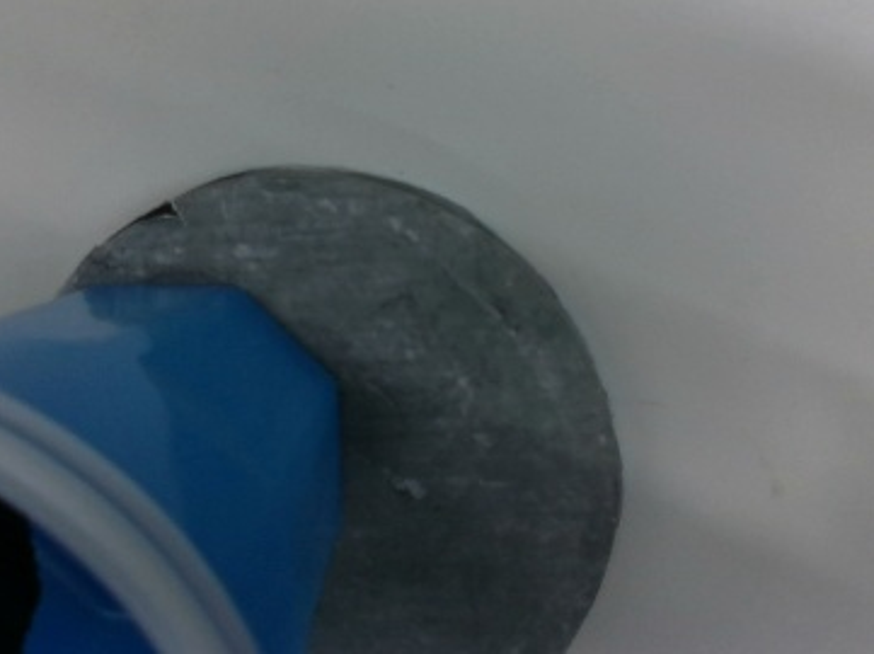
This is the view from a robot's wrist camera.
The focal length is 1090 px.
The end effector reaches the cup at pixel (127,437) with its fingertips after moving 4.2 cm left, 0.4 cm up and 0.7 cm forward.
